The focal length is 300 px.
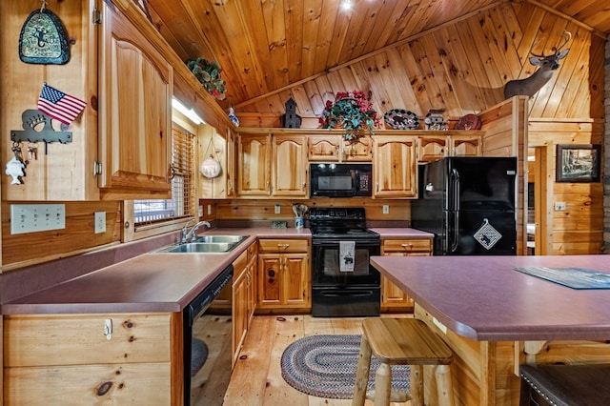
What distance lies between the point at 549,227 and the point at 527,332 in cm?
405

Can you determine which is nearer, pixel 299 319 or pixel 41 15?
pixel 41 15

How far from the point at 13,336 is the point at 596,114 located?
19.2ft

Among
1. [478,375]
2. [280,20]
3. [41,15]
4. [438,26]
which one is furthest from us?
[438,26]

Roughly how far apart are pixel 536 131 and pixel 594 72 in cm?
112

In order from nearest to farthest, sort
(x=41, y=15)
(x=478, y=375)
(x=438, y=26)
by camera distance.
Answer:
(x=41, y=15)
(x=478, y=375)
(x=438, y=26)

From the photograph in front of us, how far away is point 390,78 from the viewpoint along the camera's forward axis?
3855mm

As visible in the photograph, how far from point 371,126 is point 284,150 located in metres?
1.02

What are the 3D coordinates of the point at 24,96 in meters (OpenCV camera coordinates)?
(-0.91, -0.34, 0.96)

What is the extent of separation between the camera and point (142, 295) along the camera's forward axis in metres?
1.11

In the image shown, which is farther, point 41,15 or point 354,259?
point 354,259

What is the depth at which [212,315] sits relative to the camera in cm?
149

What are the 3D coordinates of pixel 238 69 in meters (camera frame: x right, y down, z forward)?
(-0.65, -1.32, 2.91)

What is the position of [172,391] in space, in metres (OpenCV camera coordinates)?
(-0.47, 0.67, 1.05)

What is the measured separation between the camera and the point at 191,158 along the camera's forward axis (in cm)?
292

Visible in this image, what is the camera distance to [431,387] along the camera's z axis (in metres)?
1.53

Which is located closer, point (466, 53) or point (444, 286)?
point (444, 286)

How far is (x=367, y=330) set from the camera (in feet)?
4.42

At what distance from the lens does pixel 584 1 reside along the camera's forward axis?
3.52 meters

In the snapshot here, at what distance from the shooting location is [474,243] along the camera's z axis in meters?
2.91

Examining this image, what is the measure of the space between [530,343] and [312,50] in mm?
3105

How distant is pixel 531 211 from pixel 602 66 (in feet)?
14.2

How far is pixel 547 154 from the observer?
385 cm
